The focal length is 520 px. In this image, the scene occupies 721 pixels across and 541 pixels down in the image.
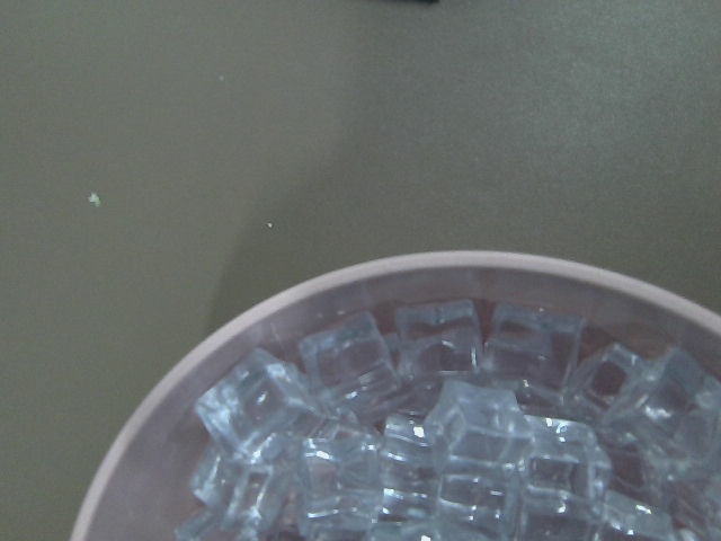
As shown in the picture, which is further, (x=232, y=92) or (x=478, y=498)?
(x=232, y=92)

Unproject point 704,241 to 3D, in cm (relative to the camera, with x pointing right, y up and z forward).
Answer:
(13.0, 1.0, 19.7)

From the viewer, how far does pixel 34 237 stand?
0.803ft

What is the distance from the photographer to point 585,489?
0.502 ft

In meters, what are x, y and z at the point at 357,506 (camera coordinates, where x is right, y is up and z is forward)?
(-0.001, -0.074, 0.163)

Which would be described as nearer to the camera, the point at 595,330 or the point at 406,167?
the point at 595,330

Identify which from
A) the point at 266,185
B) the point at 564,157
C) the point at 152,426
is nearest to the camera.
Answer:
the point at 152,426

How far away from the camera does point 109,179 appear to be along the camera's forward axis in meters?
0.239

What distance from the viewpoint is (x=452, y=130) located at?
213 mm

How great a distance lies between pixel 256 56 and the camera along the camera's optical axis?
0.228 meters

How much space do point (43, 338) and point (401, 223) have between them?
0.175 m

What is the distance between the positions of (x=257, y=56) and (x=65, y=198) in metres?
0.111

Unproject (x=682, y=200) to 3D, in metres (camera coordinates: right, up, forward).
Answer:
(0.122, 0.026, 0.198)

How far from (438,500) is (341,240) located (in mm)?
107

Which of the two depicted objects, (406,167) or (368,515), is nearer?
(368,515)

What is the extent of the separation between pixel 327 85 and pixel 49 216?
0.473ft

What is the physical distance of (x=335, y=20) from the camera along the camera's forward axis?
0.222 m

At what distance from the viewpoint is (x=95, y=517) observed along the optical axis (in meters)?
0.130

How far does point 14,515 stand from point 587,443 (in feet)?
0.838

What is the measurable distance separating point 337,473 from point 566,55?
0.178 metres

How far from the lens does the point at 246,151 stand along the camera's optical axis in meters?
0.228

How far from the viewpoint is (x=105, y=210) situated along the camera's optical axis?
0.784ft

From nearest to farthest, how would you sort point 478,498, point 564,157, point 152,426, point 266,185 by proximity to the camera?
point 152,426, point 478,498, point 564,157, point 266,185
